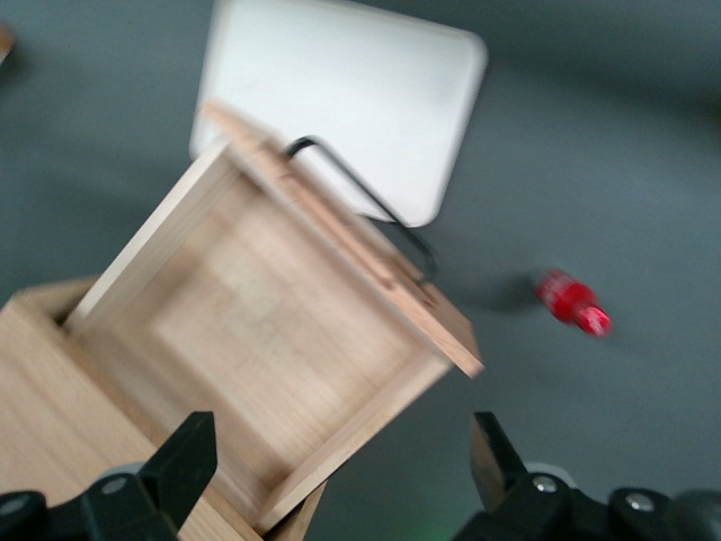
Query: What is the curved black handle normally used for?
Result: Pulling something open or closed
Query: How far off is pixel (86, 473) from the drawer at (270, 338) in inches? Digits only.
Result: 7.2
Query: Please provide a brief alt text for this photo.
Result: Open wooden drawer on a grey surface
Query: Depth to the drawer at (270, 338), please. Report lengths in inches. Digits only.
Result: 15.8
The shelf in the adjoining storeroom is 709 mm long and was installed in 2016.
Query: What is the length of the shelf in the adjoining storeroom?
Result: 709 mm
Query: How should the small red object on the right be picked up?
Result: Grasp it gently around its body so that it is neither crushed nor dropped.
